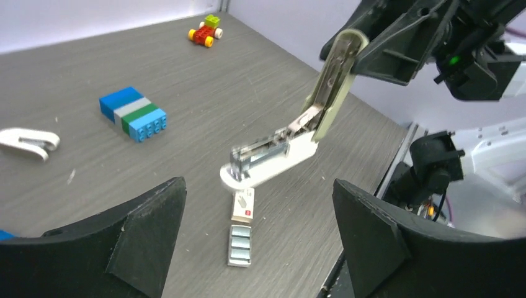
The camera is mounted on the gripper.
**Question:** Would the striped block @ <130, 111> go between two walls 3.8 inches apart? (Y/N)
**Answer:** Y

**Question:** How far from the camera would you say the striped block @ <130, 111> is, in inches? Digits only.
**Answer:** 17.8

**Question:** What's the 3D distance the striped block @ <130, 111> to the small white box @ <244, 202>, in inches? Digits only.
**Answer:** 9.7

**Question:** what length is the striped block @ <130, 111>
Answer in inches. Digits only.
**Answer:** 4.1

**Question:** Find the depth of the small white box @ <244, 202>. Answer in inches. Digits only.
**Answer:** 16.5

